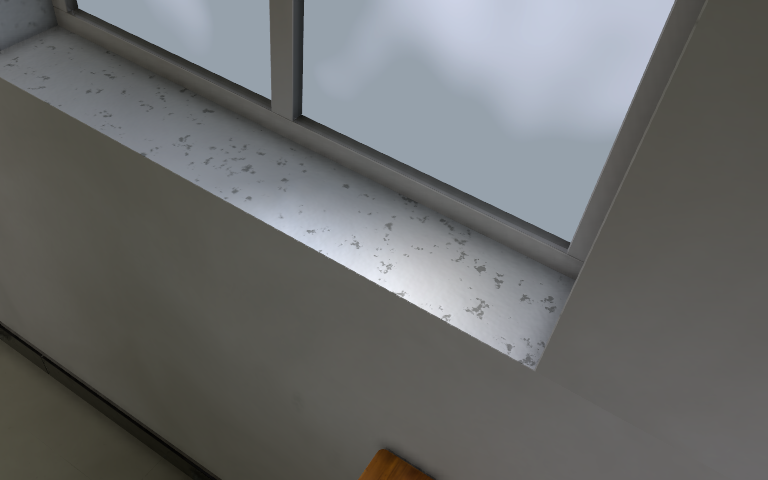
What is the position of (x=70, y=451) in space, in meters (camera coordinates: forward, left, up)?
(1.961, 0.906, -0.612)

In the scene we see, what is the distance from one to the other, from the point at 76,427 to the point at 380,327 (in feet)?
4.421

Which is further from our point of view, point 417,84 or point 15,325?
point 15,325

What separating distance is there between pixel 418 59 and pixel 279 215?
13.34 inches

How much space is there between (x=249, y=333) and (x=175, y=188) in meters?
0.333

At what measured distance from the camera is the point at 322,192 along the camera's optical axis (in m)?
1.178

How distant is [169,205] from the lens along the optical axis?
4.092ft

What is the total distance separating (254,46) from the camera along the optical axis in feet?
4.002

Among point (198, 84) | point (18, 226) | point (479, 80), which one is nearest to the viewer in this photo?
point (479, 80)

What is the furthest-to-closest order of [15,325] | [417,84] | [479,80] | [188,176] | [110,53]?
[15,325]
[110,53]
[188,176]
[417,84]
[479,80]

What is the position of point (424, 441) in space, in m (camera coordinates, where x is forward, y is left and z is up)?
(1.229, -0.073, -0.365)

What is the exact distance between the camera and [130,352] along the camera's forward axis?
1719 millimetres

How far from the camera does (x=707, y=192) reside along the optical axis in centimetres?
66.6

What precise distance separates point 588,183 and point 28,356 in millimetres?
1864

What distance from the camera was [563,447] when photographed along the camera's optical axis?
1028mm

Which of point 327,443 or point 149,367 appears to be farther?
point 149,367

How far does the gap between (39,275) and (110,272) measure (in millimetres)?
359

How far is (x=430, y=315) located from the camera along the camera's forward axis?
3.344 feet

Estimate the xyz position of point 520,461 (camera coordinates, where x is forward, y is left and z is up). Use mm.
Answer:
(1107, -223, -362)

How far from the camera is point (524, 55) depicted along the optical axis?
94.3cm

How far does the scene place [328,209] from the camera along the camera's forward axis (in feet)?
3.773

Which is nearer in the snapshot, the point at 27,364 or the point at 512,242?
the point at 512,242

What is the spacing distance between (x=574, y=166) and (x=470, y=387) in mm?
376
